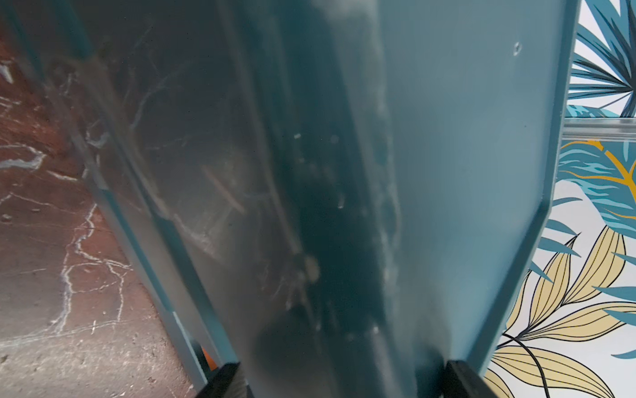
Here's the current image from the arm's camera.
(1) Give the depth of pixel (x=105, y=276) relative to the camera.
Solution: 22.4cm
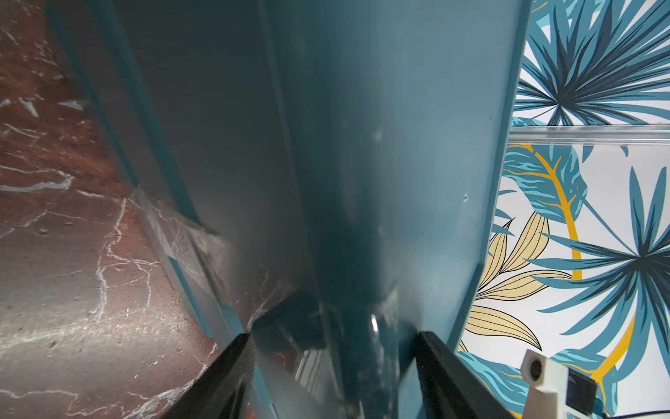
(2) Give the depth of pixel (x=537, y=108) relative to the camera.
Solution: 57.3cm
